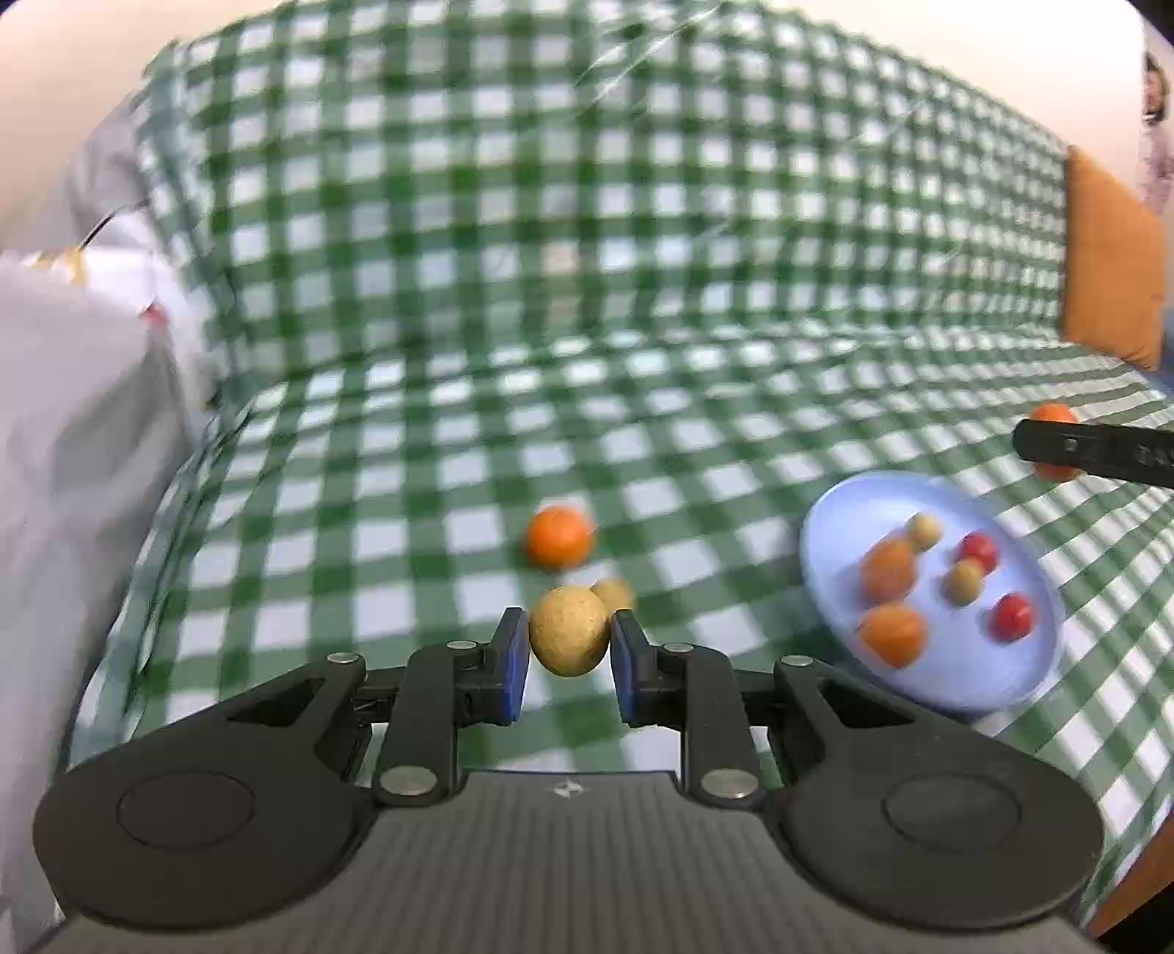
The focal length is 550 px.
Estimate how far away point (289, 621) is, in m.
0.276
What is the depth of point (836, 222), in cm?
56.0
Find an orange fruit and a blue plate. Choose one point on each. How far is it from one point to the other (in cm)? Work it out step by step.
Orange fruit: at (560, 538), depth ≈ 31.6 cm
Blue plate: at (963, 671), depth ≈ 24.8 cm
Gap in the image plane ≈ 25.0 cm
Depth gap = 31.6 − 24.8 = 6.8 cm
Total distance = √(gap in the image plane² + depth gap²) = √(25.0² + 6.8²) = 25.9 cm
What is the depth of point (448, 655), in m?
0.098
